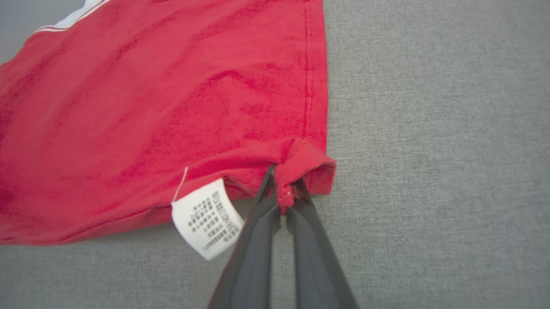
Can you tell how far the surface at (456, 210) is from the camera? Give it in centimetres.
About 12.4 centimetres.
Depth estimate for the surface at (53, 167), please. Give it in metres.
About 0.176 metres.
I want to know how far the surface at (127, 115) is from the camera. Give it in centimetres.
About 18.3 centimetres.
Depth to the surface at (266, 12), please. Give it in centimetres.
About 21.0 centimetres.
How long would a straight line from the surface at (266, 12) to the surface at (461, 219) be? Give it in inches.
About 9.2 inches.
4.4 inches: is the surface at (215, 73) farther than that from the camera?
Yes.
